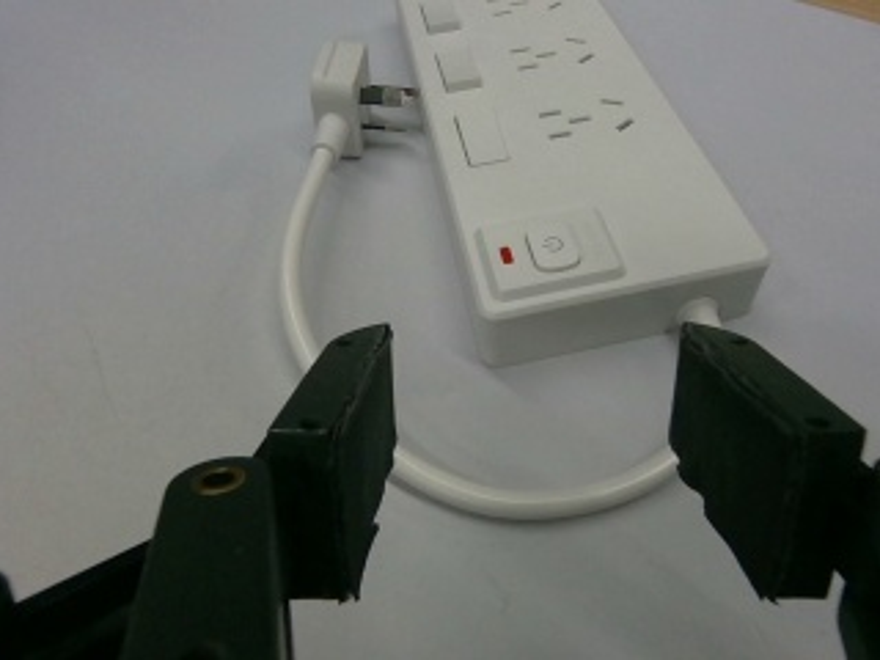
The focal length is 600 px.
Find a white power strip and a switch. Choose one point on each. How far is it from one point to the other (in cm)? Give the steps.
White power strip: pixel (606, 235), depth ~ 17.6 cm
Switch: pixel (452, 59), depth ~ 23.5 cm
Offset in the image plane ~ 9.3 cm
Depth offset = 23.5 - 17.6 = 5.9 cm
Total distance = sqrt(offset in the image plane**2 + depth offset**2) = sqrt(9.3**2 + 5.9**2) = 11.0 cm
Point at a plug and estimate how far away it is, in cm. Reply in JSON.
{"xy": [345, 92], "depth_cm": 21.9}
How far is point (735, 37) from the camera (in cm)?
28.6
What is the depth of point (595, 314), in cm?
17.2
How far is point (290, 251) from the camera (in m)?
0.190
